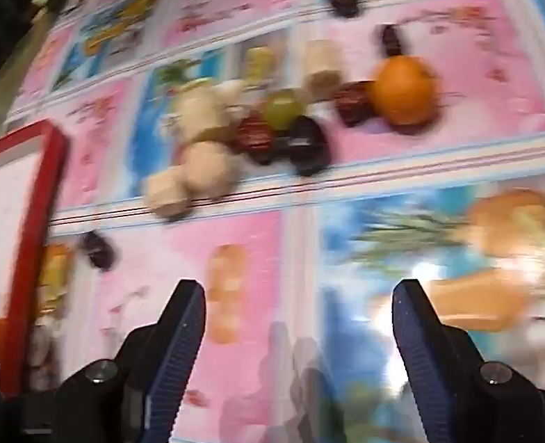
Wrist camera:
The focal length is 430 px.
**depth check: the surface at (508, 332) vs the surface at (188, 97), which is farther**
surface at (188, 97)

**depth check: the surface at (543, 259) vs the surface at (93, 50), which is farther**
surface at (93, 50)

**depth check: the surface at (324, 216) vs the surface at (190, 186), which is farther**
surface at (190, 186)

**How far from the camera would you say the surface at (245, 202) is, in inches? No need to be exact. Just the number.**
10

